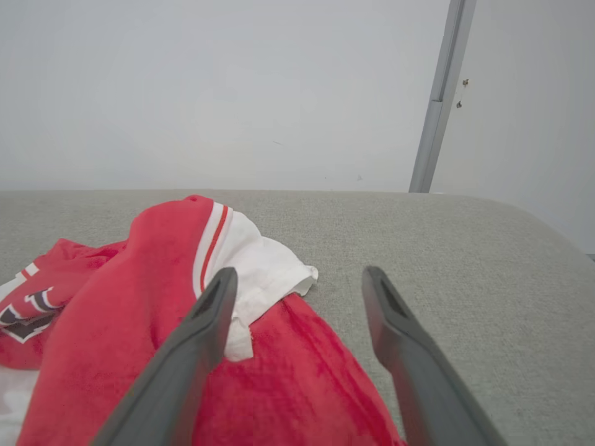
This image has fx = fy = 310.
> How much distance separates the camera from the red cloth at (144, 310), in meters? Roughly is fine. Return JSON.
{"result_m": 0.14}
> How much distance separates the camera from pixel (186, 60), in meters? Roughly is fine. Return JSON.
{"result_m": 0.46}
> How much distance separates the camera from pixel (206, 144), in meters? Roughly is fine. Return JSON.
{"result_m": 0.53}
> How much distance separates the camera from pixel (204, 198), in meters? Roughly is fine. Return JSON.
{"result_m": 0.22}
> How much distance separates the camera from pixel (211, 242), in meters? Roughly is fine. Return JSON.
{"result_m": 0.20}
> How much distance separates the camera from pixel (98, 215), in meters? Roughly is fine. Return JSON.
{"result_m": 0.33}
